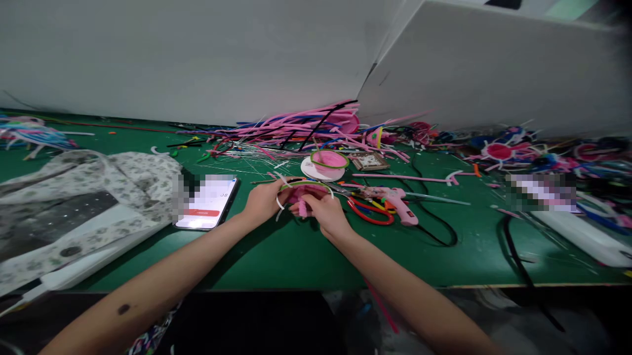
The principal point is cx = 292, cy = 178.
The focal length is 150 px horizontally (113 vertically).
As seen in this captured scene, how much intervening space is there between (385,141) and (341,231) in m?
0.54

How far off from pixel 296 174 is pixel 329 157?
11.6 cm

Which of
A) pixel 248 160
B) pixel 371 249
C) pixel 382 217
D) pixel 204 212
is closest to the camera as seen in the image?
pixel 371 249

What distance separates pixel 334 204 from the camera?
10.12 inches

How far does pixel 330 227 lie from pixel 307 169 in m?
0.22

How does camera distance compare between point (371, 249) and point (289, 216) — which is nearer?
point (371, 249)

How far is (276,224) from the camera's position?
0.30 metres

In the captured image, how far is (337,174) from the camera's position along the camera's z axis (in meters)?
0.40

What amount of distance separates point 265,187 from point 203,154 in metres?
0.28

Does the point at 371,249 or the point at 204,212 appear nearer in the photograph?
the point at 371,249

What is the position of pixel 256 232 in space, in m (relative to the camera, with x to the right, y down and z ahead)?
(-0.066, 0.130, 0.281)

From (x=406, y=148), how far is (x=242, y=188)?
61.8 centimetres

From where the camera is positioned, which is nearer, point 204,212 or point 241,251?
point 241,251

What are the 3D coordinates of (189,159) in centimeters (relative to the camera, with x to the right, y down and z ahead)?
(-27.6, -6.7, 41.2)

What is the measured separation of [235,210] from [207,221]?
0.180 ft

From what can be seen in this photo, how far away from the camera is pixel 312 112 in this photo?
0.50m

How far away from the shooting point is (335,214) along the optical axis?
0.806 ft

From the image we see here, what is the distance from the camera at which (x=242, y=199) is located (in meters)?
0.34

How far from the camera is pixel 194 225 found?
0.903ft

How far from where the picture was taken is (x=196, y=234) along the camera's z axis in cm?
27.1

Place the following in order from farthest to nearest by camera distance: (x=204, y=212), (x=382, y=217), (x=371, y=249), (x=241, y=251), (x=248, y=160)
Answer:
(x=248, y=160) → (x=382, y=217) → (x=204, y=212) → (x=241, y=251) → (x=371, y=249)

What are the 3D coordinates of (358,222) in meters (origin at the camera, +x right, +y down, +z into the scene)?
(0.139, 0.120, 0.320)

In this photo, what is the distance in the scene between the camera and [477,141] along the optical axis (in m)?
0.62
